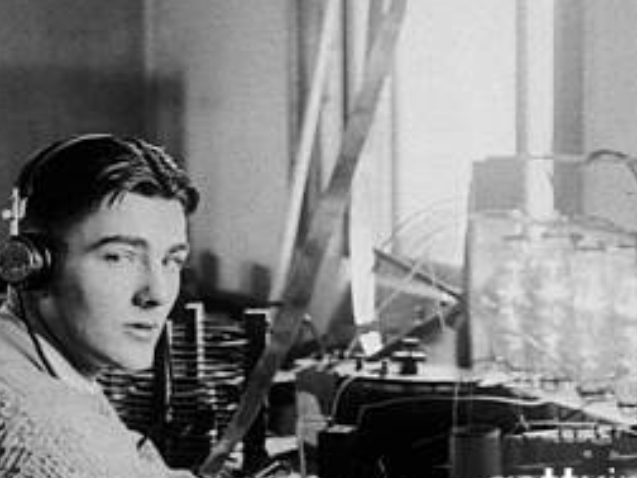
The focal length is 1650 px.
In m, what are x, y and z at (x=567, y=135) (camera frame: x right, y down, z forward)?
(0.41, -0.17, 2.74)

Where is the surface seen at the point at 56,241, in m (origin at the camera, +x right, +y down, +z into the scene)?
(-0.26, 0.00, 1.65)

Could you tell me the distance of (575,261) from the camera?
2403mm

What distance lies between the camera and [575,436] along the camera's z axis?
6.71 feet

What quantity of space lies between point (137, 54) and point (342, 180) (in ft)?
7.79

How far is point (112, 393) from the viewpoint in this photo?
8.77 feet

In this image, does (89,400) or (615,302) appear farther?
(615,302)

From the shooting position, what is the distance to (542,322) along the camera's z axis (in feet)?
8.19

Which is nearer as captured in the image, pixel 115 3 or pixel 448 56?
pixel 448 56

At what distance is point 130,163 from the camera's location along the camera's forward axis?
5.40 ft

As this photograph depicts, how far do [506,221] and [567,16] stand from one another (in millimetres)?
361

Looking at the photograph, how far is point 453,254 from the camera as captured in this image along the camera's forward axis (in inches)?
137

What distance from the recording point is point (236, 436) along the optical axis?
8.25 ft

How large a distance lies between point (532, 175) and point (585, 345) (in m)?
0.58

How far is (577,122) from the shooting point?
2720 millimetres

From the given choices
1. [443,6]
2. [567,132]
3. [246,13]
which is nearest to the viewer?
[567,132]

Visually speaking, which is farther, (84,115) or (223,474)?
(84,115)

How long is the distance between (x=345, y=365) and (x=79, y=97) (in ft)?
8.46

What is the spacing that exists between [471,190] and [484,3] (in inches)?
26.5

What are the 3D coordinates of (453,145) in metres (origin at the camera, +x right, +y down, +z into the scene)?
(0.28, -0.20, 3.49)

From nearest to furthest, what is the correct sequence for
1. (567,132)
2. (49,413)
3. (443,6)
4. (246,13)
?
(49,413) → (567,132) → (443,6) → (246,13)

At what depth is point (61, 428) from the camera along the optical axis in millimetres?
1463

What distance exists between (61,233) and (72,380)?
15 cm
